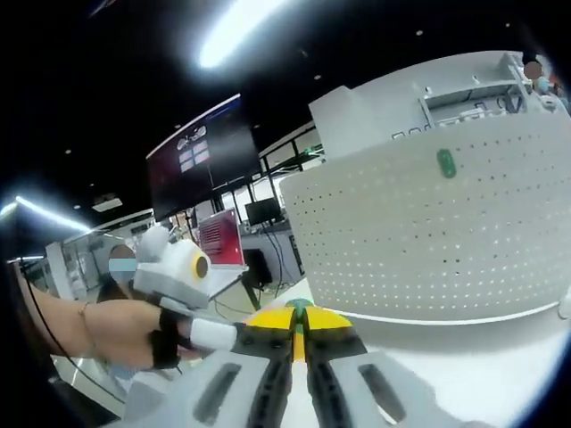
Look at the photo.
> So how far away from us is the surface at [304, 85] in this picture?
90.1 inches
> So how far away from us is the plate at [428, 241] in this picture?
10.3 inches
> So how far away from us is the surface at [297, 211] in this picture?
17.7 inches
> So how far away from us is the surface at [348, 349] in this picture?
2.3 inches
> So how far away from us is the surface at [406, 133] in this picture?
83.4 inches
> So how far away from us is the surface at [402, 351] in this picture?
9.8 inches
